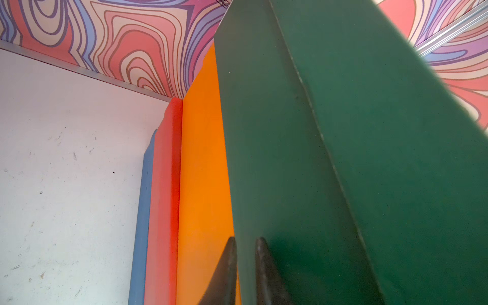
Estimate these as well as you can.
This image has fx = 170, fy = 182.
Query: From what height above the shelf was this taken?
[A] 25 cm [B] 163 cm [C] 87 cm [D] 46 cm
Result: [D] 46 cm
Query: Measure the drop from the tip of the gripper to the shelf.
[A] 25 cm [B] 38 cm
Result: [B] 38 cm
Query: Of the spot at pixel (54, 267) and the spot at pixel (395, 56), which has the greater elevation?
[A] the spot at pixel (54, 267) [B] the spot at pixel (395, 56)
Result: [B] the spot at pixel (395, 56)
